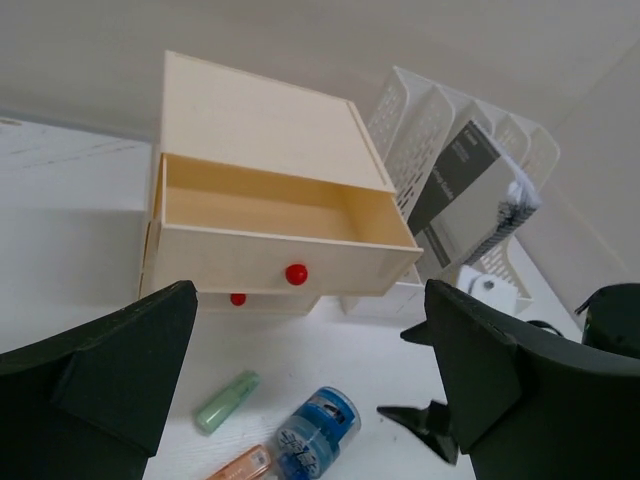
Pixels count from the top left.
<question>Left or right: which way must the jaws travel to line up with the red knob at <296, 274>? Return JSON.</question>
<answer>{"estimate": "left"}</answer>
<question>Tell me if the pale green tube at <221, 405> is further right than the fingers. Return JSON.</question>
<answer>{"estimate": false}</answer>
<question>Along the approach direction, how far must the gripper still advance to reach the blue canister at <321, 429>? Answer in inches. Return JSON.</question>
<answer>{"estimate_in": 0.9}</answer>
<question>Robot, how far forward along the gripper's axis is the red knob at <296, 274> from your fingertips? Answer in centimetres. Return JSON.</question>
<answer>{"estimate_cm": 10.4}</answer>
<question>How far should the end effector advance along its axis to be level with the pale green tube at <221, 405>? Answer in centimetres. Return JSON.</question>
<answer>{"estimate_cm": 4.9}</answer>
